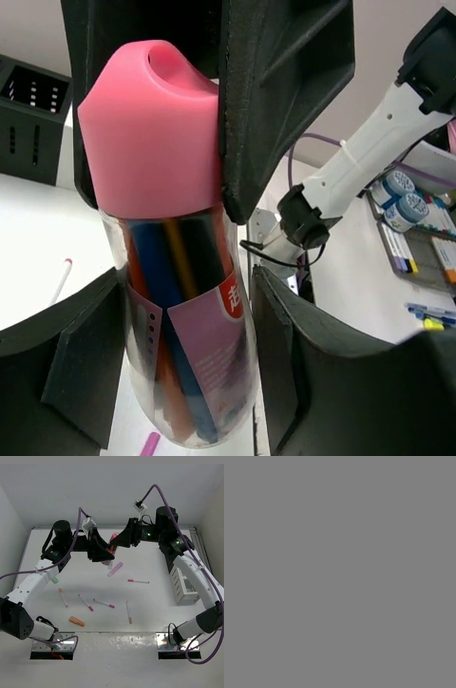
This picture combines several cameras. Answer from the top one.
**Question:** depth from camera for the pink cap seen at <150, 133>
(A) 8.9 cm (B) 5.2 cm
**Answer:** (A)

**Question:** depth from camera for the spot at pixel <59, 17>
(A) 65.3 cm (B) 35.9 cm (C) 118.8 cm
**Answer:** (A)

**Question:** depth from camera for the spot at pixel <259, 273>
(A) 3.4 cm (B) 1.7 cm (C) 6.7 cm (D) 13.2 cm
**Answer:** (D)

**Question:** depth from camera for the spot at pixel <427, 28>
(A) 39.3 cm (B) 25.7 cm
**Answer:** (A)

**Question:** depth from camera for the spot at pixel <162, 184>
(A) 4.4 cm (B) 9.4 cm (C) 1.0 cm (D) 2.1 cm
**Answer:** (B)

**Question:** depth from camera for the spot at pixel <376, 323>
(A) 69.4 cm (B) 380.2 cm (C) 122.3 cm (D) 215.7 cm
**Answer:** (A)

